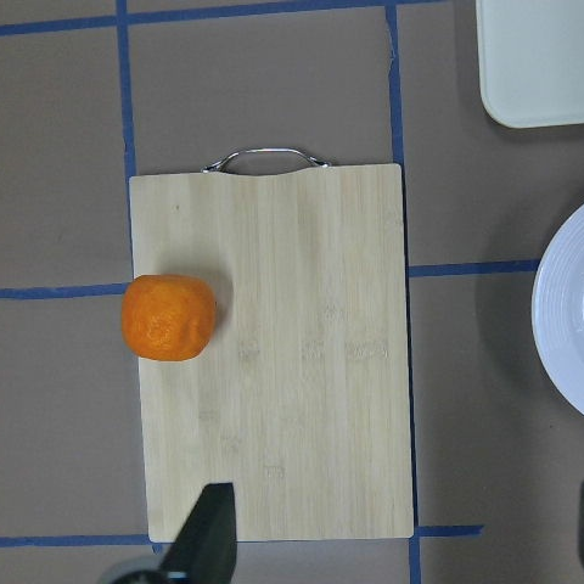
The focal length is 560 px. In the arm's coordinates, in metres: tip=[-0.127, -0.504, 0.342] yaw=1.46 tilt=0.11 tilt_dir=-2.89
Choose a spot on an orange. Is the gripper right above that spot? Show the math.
Orange: pixel (167, 309)
Going straight down, the gripper lands at: (391, 354)
Error right in the image ≈ -0.172 m
Error up in the image ≈ 0.046 m
Image right, in the arm's axes = (cos(yaw), sin(yaw)) = (cos(1.46), sin(1.46)) = (0.111, 0.994)
Image up, in the arm's axes = (-sin(yaw), cos(yaw)) = (-0.994, 0.111)
Move = error right · image right + error up · image up = -0.172 · (0.111, 0.994) + 0.046 · (-0.994, 0.111) = (-0.065, -0.166) m
Goal = tip + move = (-0.127, -0.504) + (-0.065, -0.166) = (-0.192, -0.670) m
Length of the move = √((-0.065)² + (-0.166)²) = 0.178 m
Lined up (within 0.02 m)? 0.178 ≥ 0.02, so no
